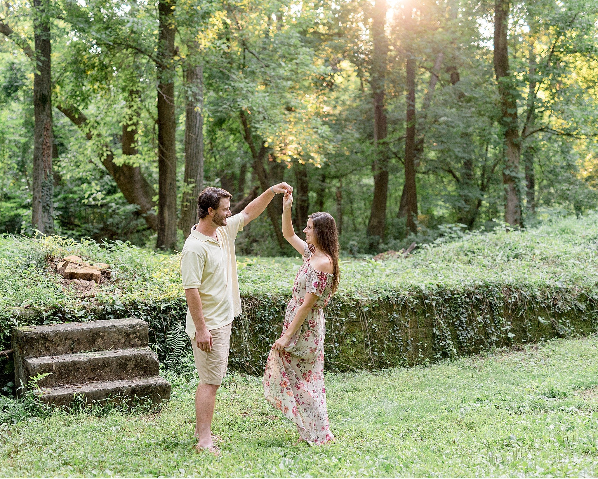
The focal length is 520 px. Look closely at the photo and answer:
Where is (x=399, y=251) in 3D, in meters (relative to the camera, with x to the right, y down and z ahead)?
(3.33, 0.40, 17.27)

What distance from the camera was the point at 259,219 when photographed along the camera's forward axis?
79.0ft

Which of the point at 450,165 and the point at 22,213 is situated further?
the point at 450,165

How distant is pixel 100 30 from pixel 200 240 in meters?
8.55

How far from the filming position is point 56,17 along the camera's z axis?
10.6 m

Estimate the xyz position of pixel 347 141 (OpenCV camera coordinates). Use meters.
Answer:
(2.00, -4.03, 21.30)

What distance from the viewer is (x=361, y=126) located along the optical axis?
22.4 meters

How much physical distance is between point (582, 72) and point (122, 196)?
61.8 ft

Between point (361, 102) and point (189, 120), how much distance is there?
1115 cm

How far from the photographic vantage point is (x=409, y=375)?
6.51 m

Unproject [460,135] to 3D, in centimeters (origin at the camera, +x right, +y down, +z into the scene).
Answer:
(669, -430, 2144)

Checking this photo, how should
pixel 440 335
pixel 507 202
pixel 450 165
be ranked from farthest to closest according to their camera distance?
pixel 450 165 > pixel 507 202 > pixel 440 335

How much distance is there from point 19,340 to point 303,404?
2815 millimetres

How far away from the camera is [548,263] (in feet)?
31.8

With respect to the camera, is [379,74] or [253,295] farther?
[379,74]

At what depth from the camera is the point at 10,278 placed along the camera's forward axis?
607cm

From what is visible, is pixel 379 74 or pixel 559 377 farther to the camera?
pixel 379 74

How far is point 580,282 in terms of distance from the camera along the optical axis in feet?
28.3

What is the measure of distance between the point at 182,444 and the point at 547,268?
744 centimetres

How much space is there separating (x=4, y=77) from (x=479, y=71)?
1699 centimetres

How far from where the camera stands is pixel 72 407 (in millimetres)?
4629

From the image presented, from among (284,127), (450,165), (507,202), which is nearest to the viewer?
(284,127)

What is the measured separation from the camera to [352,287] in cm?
707
